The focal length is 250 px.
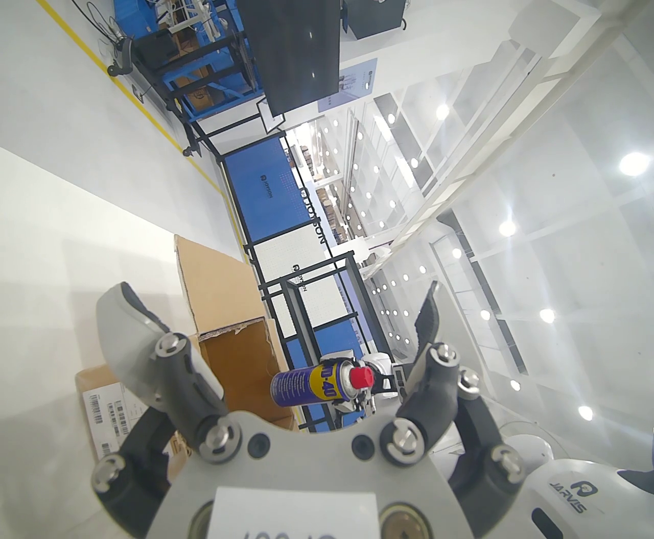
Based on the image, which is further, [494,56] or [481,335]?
[481,335]

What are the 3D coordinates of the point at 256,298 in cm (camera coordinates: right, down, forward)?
(-12.3, 5.3, 53.5)

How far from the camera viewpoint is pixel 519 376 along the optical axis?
15.854 ft

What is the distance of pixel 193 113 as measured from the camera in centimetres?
287.5

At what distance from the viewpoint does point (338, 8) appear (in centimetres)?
186.9

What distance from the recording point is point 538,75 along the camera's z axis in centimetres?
357.0

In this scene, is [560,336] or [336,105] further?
[560,336]

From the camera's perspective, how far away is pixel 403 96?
160.85 inches

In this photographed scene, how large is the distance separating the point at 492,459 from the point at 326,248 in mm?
3504

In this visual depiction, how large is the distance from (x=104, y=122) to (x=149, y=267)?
1.705m

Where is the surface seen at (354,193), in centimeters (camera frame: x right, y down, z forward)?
(97.5, -186.4, 561.8)

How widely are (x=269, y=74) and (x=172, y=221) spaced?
1.663 m

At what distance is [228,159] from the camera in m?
3.792

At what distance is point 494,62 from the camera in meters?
3.742

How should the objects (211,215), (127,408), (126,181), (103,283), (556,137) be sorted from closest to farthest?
(127,408) < (103,283) < (126,181) < (211,215) < (556,137)

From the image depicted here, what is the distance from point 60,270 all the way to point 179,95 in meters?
2.996

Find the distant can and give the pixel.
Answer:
(318, 386)

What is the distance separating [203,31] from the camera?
7.458 feet
